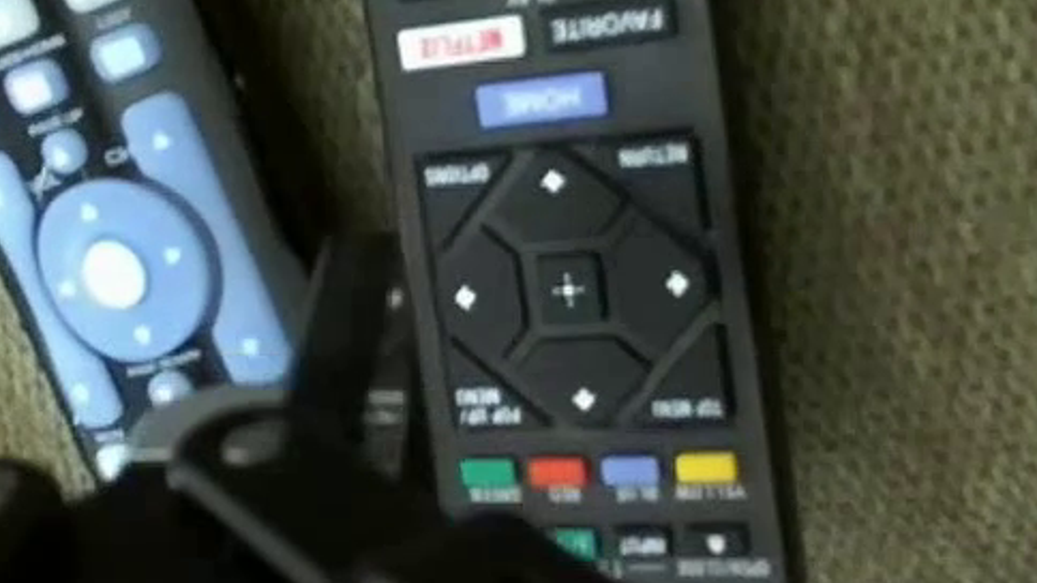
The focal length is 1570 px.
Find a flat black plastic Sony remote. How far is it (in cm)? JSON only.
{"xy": [558, 97], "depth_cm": 17.4}
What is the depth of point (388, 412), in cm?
13.8
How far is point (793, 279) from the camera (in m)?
0.19
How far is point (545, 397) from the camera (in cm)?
17.6
